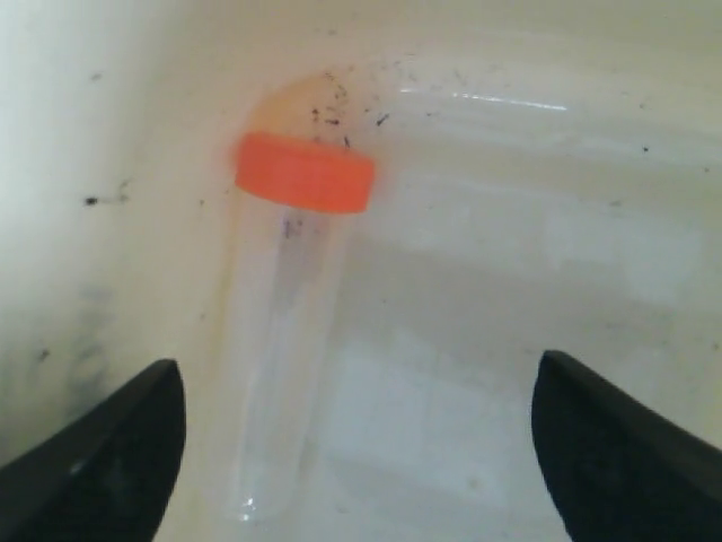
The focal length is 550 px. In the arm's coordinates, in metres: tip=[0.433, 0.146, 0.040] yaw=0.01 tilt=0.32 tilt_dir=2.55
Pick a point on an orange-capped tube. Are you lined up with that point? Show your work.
Orange-capped tube: pixel (305, 189)
Spot straight below the gripper: (390, 337)
Error right in the image ≈ -0.019 m
Error up in the image ≈ 0.042 m
Image right, in the arm's axes = (cos(yaw), sin(yaw)) = (cos(0.01), sin(0.01)) = (1.000, 0.010)
Image up, in the arm's axes = (-sin(yaw), cos(yaw)) = (-0.010, 1.000)
Move = error right × image right + error up × image up = -0.019 × (1.000, 0.010) + 0.042 × (-0.010, 1.000) = (-0.019, 0.042) m
New position = tip + move = (0.433, 0.146) + (-0.019, 0.042) = (0.414, 0.188) m
Length of the move = √((-0.019)² + 0.042²) = 0.046 m
Lined up (within 0.02 m)? 0.046 ≥ 0.02, so no
